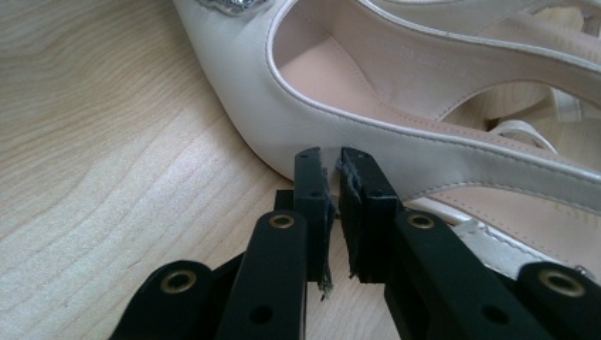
### distance from camera to the spot at x=142, y=163?
4.5 in

### distance from camera to the spot at x=260, y=115?
4.4 in

### distance from camera to the spot at x=313, y=271?
3.0 in

### distance from camera to the spot at x=124, y=180?
4.3 in

